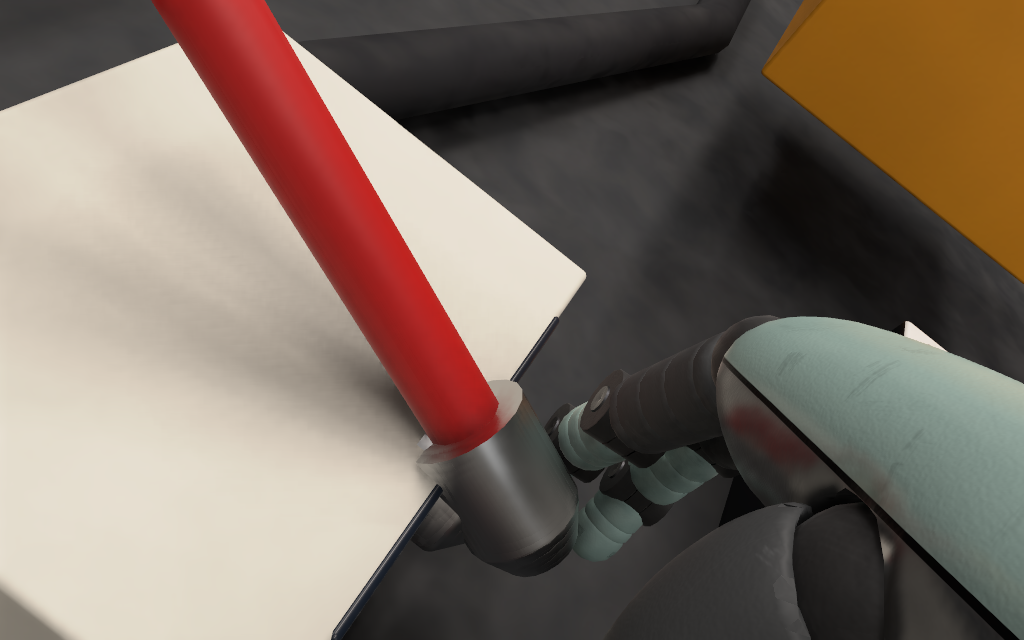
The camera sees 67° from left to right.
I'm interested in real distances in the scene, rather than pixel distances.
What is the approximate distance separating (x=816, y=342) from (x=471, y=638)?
171 mm

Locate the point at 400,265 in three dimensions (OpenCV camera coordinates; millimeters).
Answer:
(-23, -11, 158)

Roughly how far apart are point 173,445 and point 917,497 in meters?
0.129

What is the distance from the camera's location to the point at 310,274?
0.616 feet

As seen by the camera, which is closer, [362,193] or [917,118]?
[362,193]

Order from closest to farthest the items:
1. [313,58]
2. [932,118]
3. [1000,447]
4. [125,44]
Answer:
[1000,447] < [313,58] < [125,44] < [932,118]

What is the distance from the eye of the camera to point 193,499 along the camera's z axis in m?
0.144

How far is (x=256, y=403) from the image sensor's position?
16.1cm

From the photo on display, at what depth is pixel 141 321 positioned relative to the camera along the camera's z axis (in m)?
0.160

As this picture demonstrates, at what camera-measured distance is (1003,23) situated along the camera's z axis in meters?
0.311

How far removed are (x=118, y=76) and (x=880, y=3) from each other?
29.3cm

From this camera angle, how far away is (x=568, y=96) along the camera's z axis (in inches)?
17.71

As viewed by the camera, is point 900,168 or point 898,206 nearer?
point 900,168

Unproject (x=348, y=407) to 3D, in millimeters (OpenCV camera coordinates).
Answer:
(-36, 19, 171)

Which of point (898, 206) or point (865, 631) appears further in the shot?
point (898, 206)

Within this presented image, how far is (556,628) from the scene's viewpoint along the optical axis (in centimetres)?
24.9

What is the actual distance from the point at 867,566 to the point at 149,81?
19.9cm

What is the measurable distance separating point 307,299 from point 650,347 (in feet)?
0.668

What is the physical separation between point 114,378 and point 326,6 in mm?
292

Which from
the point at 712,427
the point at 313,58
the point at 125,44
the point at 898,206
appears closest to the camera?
the point at 712,427

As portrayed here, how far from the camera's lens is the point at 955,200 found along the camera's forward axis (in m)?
0.355

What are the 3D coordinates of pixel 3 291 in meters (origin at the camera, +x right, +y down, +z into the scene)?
(-0.098, -0.005, 0.150)

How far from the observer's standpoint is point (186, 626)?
0.132 metres
